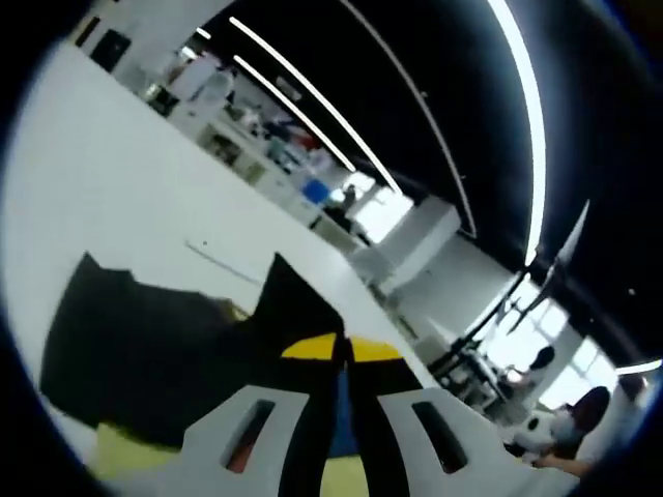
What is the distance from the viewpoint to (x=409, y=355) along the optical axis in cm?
60.8

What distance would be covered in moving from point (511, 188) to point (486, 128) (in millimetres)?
1016

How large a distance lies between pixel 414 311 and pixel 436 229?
1.784m

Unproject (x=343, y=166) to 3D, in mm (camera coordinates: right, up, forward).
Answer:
(90, 2213, 6079)

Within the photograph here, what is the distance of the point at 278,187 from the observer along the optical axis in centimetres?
213.2

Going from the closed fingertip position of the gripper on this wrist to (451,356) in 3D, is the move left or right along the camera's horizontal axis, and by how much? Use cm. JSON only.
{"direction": "right", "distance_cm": 47.5}

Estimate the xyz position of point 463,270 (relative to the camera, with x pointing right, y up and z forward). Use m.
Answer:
(2.686, -0.605, 4.235)

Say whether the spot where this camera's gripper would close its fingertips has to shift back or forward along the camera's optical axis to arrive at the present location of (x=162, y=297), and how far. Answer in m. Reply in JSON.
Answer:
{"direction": "forward", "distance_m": 0.036}

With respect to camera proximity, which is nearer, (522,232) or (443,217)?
(522,232)

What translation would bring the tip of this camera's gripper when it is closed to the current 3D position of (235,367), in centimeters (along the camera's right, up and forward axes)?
(-9.9, -7.1, 4.8)

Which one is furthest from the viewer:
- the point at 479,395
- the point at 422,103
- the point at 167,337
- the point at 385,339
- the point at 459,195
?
the point at 459,195

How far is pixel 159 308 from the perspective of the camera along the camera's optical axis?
14.9 centimetres

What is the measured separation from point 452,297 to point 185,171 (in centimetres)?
475.8

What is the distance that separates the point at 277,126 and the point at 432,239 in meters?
4.851

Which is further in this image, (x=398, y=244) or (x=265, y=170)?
(x=398, y=244)

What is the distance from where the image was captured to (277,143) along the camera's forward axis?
203.11 inches

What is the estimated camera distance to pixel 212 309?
0.210 meters

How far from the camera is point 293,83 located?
4.560 metres

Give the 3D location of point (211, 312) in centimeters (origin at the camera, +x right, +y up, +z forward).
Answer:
(-14.3, -7.7, 20.6)

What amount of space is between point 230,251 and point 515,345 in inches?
182.76

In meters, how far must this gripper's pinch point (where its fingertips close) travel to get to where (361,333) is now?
0.407

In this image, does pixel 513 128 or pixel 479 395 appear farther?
pixel 513 128

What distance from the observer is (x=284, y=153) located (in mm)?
5313

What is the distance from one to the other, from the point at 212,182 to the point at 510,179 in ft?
11.170

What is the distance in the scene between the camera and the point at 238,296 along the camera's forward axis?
10.85 inches

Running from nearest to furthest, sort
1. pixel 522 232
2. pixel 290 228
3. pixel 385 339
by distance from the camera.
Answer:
1. pixel 385 339
2. pixel 290 228
3. pixel 522 232

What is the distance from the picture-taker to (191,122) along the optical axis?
1.400m
